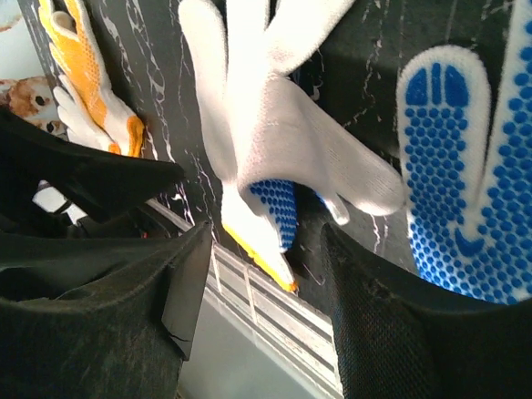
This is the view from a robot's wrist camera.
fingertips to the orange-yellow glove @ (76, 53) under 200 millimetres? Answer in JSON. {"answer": false}
